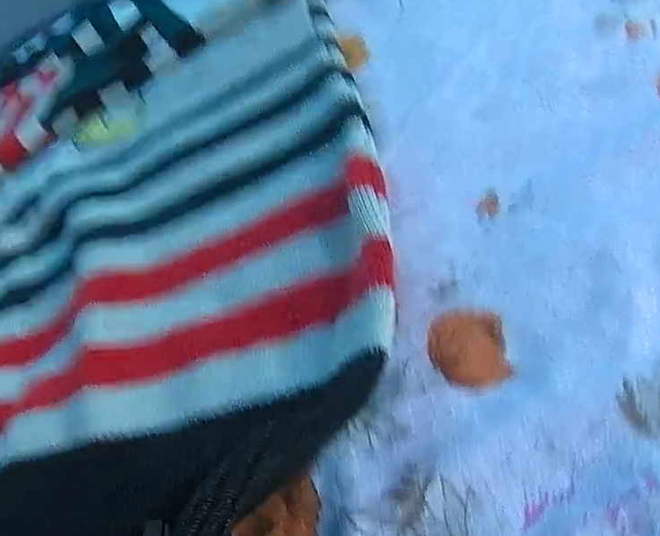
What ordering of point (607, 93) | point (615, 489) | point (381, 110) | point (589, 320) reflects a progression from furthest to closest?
point (381, 110) > point (607, 93) > point (589, 320) > point (615, 489)

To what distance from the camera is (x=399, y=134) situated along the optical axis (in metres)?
0.26

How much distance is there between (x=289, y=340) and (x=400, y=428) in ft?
0.16

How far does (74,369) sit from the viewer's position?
239 mm

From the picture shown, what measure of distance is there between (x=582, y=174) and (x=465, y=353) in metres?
0.07

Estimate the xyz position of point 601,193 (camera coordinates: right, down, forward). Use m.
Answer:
(0.087, -0.026, 0.198)

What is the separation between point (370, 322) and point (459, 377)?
0.03m

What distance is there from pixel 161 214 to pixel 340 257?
0.10m

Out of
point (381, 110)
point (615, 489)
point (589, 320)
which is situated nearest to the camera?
point (615, 489)

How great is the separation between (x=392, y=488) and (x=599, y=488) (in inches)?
2.12

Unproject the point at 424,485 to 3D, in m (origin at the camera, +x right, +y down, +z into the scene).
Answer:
(0.025, 0.054, 0.161)

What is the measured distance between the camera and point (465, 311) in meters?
0.19

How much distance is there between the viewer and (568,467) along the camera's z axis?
0.15 m

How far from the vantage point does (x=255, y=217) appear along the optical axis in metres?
0.25

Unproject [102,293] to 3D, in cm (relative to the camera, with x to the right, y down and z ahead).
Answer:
(-9.1, 0.9, 25.6)

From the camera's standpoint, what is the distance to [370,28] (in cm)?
32.4

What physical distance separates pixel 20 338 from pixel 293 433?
0.525 feet

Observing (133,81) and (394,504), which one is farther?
(133,81)

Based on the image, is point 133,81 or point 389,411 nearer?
point 389,411

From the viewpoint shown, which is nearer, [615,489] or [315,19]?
[615,489]

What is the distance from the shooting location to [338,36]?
329mm

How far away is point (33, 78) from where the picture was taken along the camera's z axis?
495 millimetres

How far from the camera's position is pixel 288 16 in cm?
35.5
